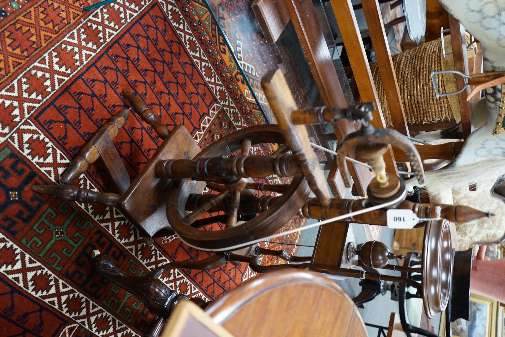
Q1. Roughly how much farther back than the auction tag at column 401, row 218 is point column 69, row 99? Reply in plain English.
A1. Relative to the camera, point column 69, row 99 is deeper than the auction tag at column 401, row 218 by 0.49 m.

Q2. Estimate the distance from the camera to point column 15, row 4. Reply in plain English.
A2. The estimated depth of point column 15, row 4 from the camera is 1.39 m.

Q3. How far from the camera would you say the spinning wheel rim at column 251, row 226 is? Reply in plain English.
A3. The depth at the spinning wheel rim at column 251, row 226 is 1.05 m.

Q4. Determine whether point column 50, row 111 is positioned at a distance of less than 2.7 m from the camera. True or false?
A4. True

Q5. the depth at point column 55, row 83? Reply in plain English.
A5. The distance from the camera to point column 55, row 83 is 1.47 m.

